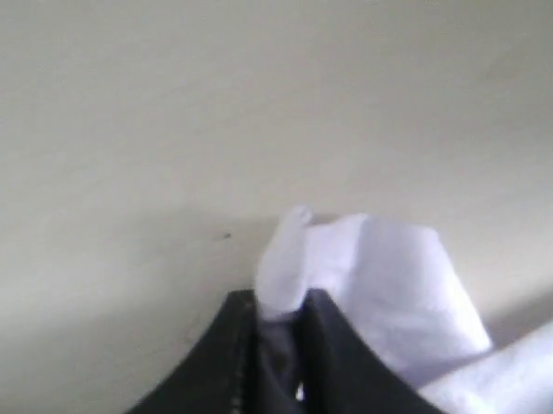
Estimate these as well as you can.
I want to touch the white cloth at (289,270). How should I move, in my own frame?
-> Right: 3 mm, then up: 9 mm, then forward: 12 mm.
